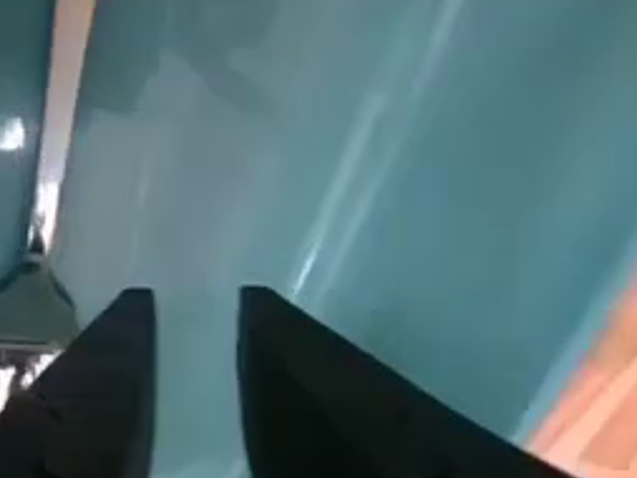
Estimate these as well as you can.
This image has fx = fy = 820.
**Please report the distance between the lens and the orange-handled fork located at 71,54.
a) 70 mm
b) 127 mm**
b

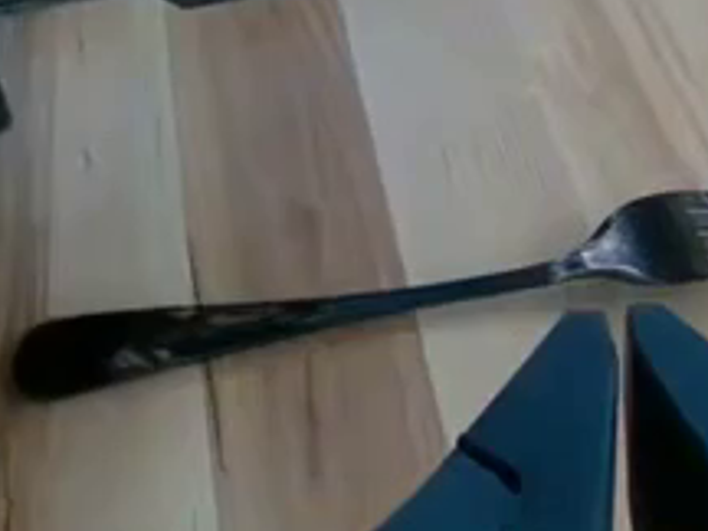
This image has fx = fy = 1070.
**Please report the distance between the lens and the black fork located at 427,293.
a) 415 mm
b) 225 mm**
b

